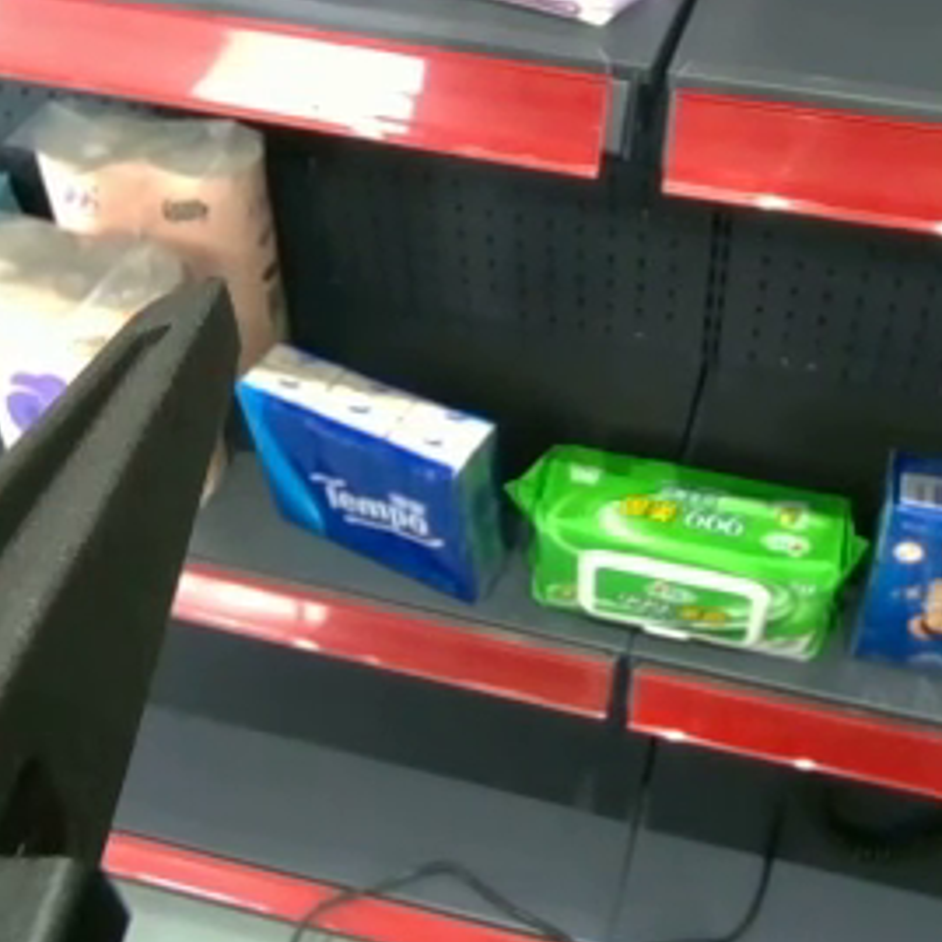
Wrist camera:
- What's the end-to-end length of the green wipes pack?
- 17.4 centimetres
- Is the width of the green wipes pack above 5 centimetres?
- yes
